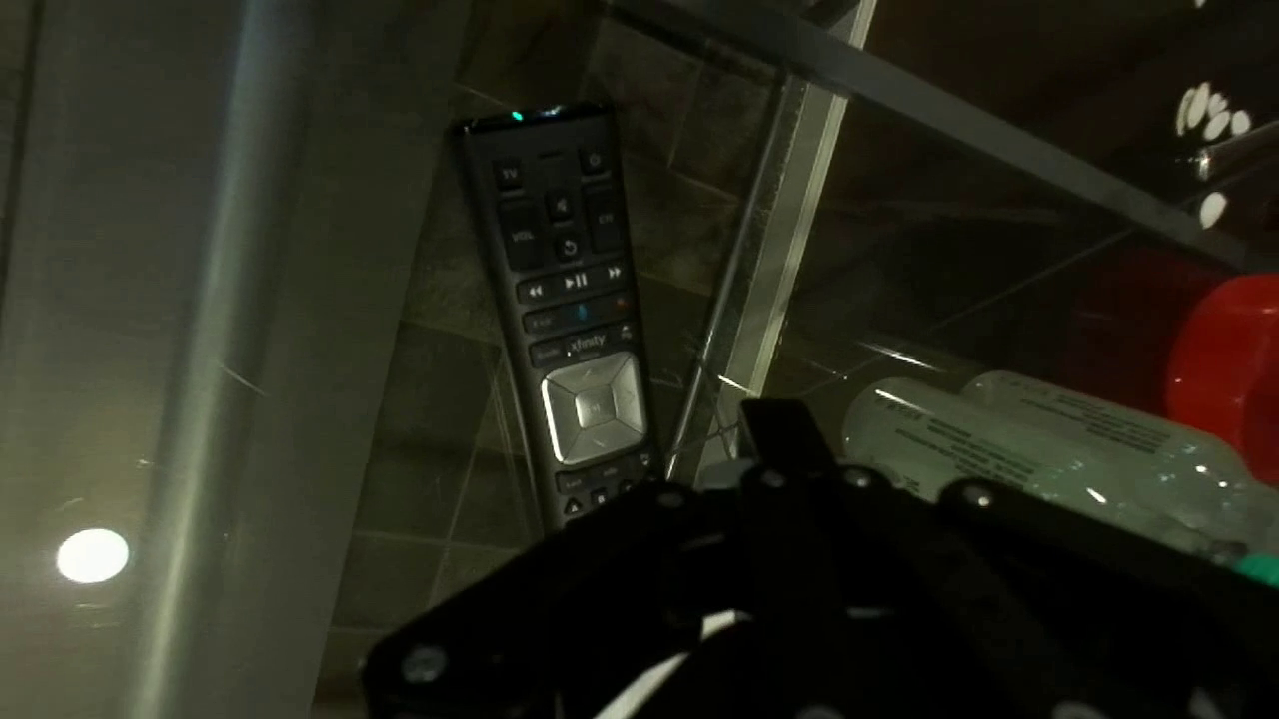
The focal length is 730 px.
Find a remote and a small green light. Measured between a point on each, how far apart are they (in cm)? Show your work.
Remote: pixel (575, 269), depth ≈ 22.6 cm
Small green light: pixel (516, 115), depth ≈ 21.2 cm
Offset across the image ≈ 4.5 cm
Depth offset = 22.6 - 21.2 = 1.4 cm
Distance = √(offset across the image² + depth offset²) = √(4.5² + 1.4²) = 4.7 cm
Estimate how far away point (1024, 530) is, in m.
0.11
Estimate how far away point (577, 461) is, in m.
0.24
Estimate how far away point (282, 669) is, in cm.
25.8
